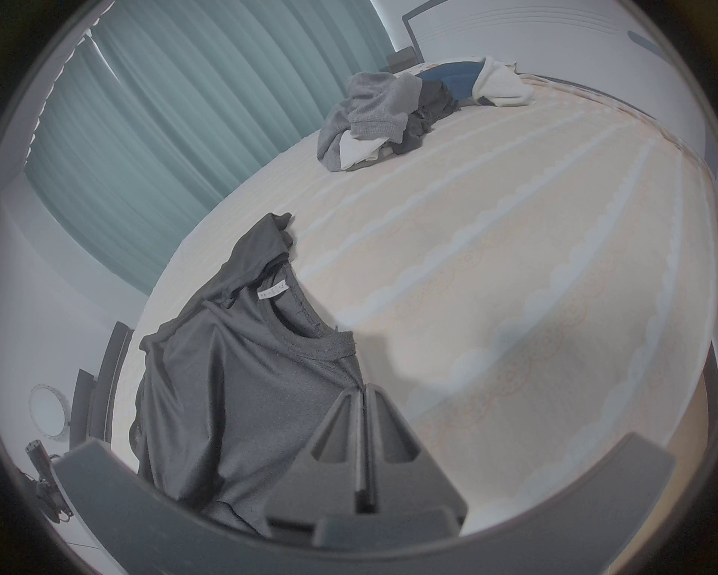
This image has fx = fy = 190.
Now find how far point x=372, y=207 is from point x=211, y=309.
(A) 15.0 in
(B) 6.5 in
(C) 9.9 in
C
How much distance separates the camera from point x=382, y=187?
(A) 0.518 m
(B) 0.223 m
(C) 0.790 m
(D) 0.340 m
B
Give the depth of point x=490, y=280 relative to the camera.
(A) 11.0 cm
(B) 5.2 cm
A
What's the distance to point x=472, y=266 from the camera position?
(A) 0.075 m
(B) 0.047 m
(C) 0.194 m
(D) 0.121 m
D
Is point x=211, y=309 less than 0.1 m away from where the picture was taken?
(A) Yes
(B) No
B
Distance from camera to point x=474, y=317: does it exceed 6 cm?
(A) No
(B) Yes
B
